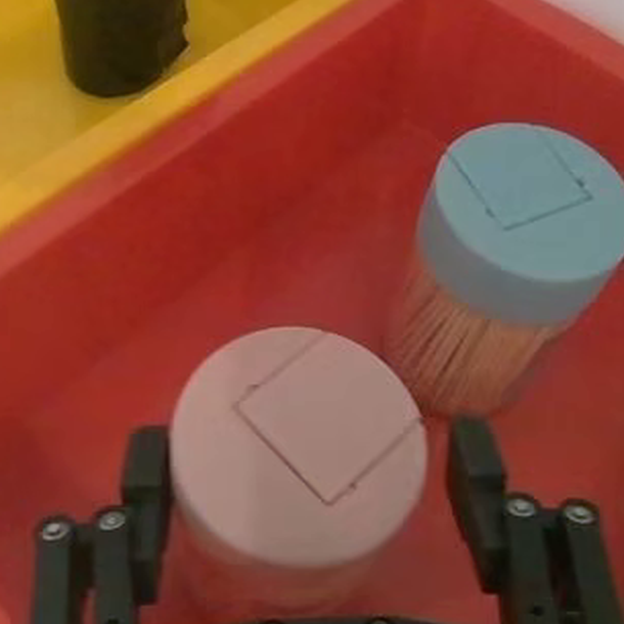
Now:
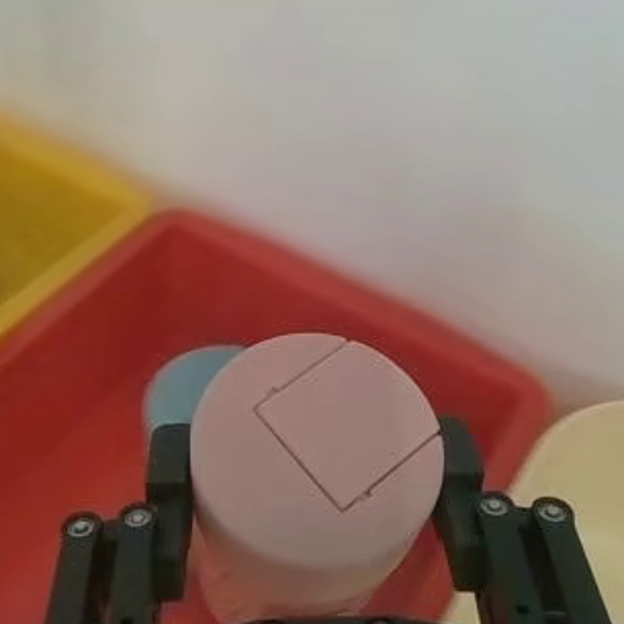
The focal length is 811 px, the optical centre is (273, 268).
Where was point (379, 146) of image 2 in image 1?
out of view
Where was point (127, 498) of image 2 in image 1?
[344, 306]
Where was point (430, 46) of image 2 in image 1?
out of view
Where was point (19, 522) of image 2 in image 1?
[216, 314]
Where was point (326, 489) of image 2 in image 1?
moved
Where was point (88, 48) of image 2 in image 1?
out of view
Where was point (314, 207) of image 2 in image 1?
out of view
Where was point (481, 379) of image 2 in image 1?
out of view
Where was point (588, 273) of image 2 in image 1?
out of view
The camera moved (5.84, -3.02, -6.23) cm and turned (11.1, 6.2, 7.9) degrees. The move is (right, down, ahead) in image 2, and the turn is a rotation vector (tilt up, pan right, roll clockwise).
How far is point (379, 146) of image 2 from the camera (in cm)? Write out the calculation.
Match in image 1: out of view, so can't triangulate
Depth ≈ 30.0 cm
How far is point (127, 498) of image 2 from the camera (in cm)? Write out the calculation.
Match in image 1: (344, 306)
Lens distortion: small
Corrected for the turn = (344, 306) rotated by (-11.1, -6.2, -7.9) degrees = (272, 462)
Disparity in x = 272 - 127 = 145 px
Pixels from centre = 272 - 273 = -1 px
Depth = (focal length × move right - pixels from centre × move ahead) / disparity = (811 × 5.84 - (-1) × (-6.23)) / 145 = (4736.24 - 6.23) / 145 = 4730.01 / 145 = 32.6 cm
